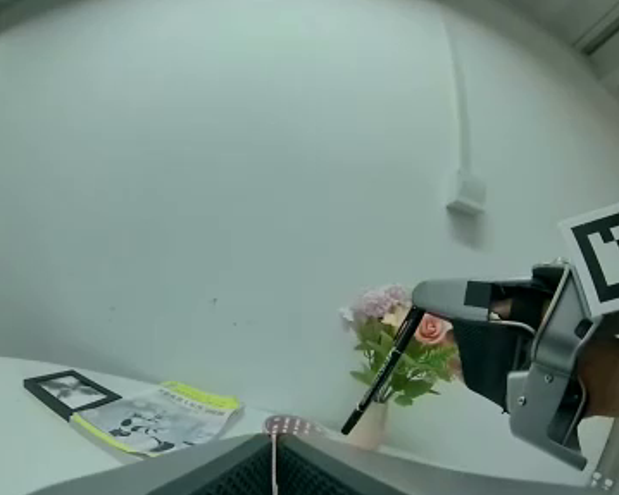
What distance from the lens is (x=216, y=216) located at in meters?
0.572

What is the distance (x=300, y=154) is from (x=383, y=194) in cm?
21.1

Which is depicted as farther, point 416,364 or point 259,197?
point 259,197

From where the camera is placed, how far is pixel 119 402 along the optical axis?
12.92 inches

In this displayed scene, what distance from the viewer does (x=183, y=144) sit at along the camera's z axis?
607 mm

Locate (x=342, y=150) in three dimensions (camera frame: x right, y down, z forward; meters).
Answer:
(0.079, -0.232, 0.633)

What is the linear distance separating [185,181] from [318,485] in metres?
0.646

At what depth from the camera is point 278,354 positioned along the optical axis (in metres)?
0.519

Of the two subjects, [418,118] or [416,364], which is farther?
[418,118]

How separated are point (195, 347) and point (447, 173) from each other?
74.3 cm

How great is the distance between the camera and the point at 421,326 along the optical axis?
0.299 m

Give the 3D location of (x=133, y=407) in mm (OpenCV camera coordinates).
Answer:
(-302, 266, 328)

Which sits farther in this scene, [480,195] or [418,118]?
[418,118]

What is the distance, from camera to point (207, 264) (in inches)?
21.56

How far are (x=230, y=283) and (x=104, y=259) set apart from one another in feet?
1.100

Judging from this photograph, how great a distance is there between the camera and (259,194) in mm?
591

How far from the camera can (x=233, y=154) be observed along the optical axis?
608 millimetres

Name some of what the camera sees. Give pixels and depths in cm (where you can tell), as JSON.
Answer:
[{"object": "marker", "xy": [383, 375], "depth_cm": 22.6}, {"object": "pen holder", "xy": [292, 428]}]
